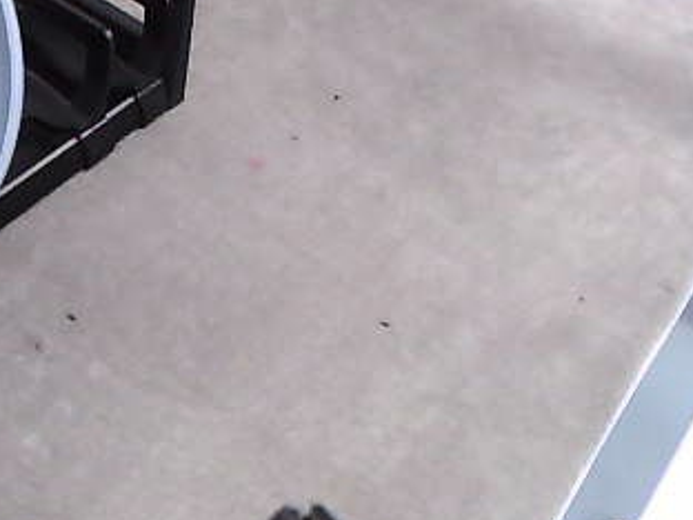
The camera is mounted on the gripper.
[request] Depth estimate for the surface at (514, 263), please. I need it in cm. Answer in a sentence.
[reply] The z-distance from the camera to the surface at (514, 263) is 59.2cm.
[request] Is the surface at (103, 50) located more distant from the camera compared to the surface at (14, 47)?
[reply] yes
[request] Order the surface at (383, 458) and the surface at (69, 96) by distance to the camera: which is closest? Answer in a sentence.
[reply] The surface at (383, 458) and the surface at (69, 96) differ in depth, and the closer of them is the surface at (383, 458).
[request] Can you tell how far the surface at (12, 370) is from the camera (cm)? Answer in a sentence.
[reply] From the viewpoint of this photo, the surface at (12, 370) is 47.2cm away.
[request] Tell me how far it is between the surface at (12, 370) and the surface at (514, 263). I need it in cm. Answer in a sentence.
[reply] The segment joining the surface at (12, 370) and the surface at (514, 263) has a length of 28.8cm.
